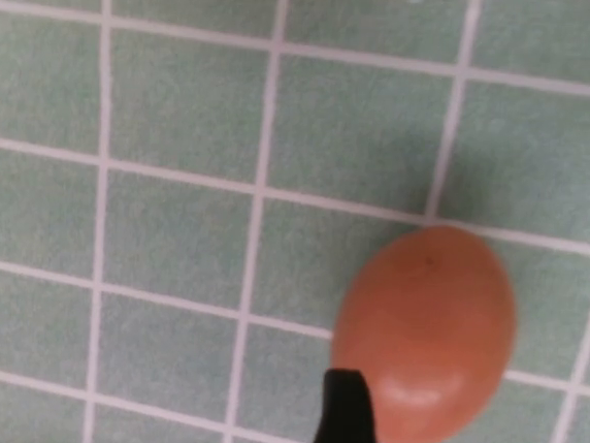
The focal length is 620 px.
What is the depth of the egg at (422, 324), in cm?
14.5
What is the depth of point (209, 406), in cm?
20.2
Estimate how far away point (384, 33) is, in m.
0.163
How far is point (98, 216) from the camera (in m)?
0.192
